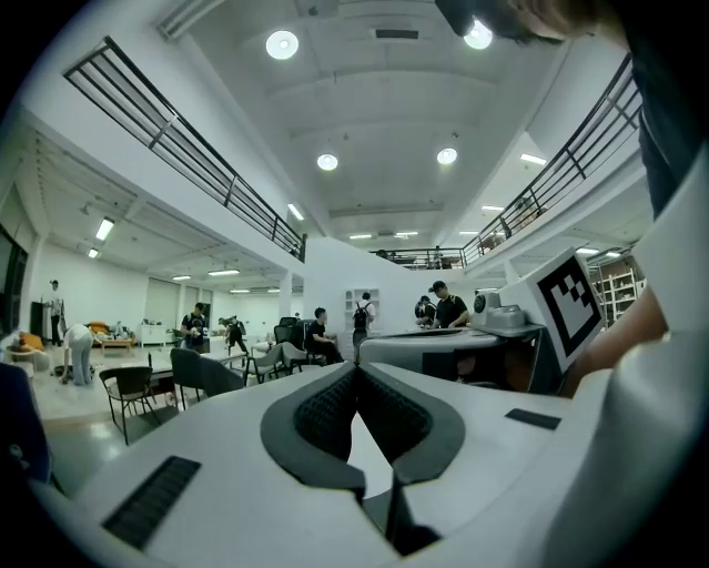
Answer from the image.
Operator: Camera-to-spot at 378,302 range in m?
Robot: 4.83 metres
Operator: Which has the larger depth value, the spot at 321,285 or the spot at 377,198?
Robot: The spot at 377,198
Operator: What distance is the spot at 208,252 from the camera at in m?
Robot: 3.19 metres
Operator: Give me the depth of the spot at 320,153. [m]
Robot: 4.58 metres
Operator: How far does the spot at 442,234 lie from the point of view of this shot in m?
Robot: 8.76 metres
Operator: Let me know the depth of the spot at 417,274. [m]
Robot: 5.08 metres
